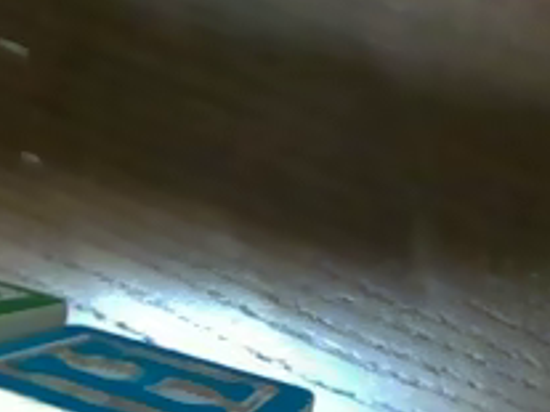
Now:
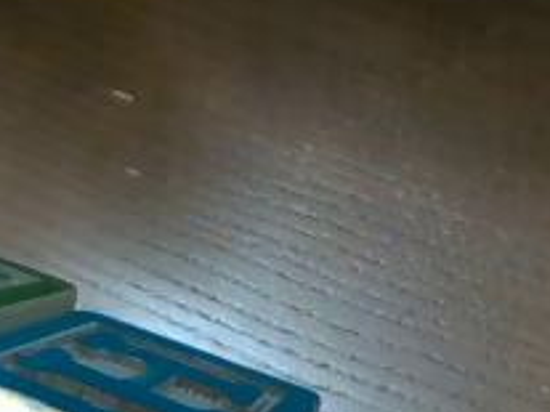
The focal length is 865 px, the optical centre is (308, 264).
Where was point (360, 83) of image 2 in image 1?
[359, 27]
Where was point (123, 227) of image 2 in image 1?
[24, 236]
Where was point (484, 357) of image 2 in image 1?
out of view
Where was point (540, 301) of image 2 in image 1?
out of view
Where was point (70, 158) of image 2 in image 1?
out of view
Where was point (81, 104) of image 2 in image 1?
out of view
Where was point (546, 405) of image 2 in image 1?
out of view
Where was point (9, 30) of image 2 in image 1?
out of view
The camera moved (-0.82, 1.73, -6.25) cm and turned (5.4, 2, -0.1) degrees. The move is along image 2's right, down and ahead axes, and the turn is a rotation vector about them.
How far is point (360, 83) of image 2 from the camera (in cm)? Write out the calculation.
Same point in image 1: (359, 27)
Lens distortion: small
With the camera's turn undone = (359, 27) rotated by (-5.4, -2, 0.1) degrees = (328, 113)
Parallax in x = 328 - 360 = -32 px
Pixels from centre = 328 - 308 = 20 px
Depth = (focal length * move right - pixels from centre * move ahead) / parallax = (865 * (-0.82) - 20 * (-6.25)) / (-32) = (-709.3 - (-125)) / (-32) = -584.3 / (-32) = 18.3 cm
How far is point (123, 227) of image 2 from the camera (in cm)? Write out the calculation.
Same point in image 1: (24, 236)
Lens distortion: small
With the camera's turn undone = (24, 236) rotated by (-5.4, -2, 0.1) degrees = (-10, 317)
Parallax in x = -10 - 123 = -133 px
Pixels from centre = -10 - 308 = -318 px
Depth = (focal length * move right - pixels from centre * move ahead) / parallax = (865 * (-0.82) - (-318) * (-6.25)) / (-133) = (-709.3 - 1987.5) / (-133) = -2696.8 / (-133) = 20.3 cm
